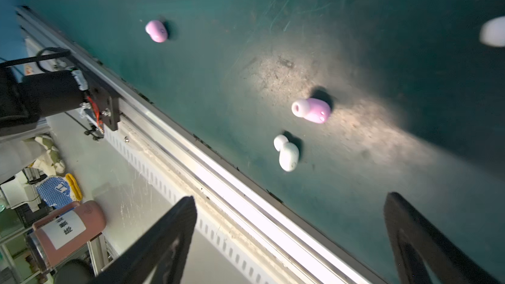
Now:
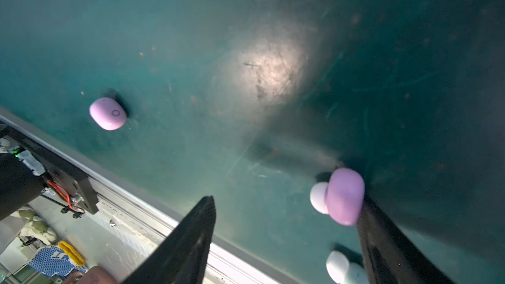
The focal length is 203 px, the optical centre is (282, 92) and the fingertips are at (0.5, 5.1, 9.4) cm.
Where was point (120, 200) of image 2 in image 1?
[139, 118]
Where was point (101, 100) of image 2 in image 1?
[154, 21]
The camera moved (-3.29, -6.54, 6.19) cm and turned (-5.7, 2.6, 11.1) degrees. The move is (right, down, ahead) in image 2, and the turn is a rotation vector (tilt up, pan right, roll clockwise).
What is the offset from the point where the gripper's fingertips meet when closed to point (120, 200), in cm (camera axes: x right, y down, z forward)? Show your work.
Same point in image 1: (139, 118)
Lens distortion: small
With the camera's turn undone = (139, 118) rotated by (5.7, -2.6, -11.1) degrees = (133, 127)
Parallax in y = 127 - 200 = -73 px
Pixels from centre = 127 - 92 = 35 px
Depth = (focal length * move down - pixels from centre * move ahead) / parallax = (203 * (-6.54) - 35 * 6.19) / (-73) = (-1327.62 - 216.65) / (-73) = -1544.27 / (-73) = 21.2 cm
Right of the camera ~ -16.9 cm
Down from the camera ~ 10.5 cm
From the fingertips = (right, down, depth) - fingertips = (-16.9, 10.5, 21.2) - (0.5, 5.1, 9.4) = (-17.4, 5.4, 11.8) cm
Between the fingers? no
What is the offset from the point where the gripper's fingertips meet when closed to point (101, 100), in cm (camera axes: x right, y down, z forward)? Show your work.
Same point in image 1: (154, 21)
Lens distortion: small, but non-square pixels can throw off triangulation
Depth ~ 13.1 cm
Right of the camera = (x - centre x) * depth / focal length = (101 - 282) * 13.1 / 203 = -11.7 cm
Down from the camera = (y - centre y) * depth / focal length = (100 - 92) * 13.1 / 203 = 0.5 cm
From the fingertips = (right, down, depth) - fingertips = (-11.7, 0.5, 13.1) - (0.5, 5.1, 9.4) = (-12.2, -4.6, 3.7) cm
Between the fingers? no
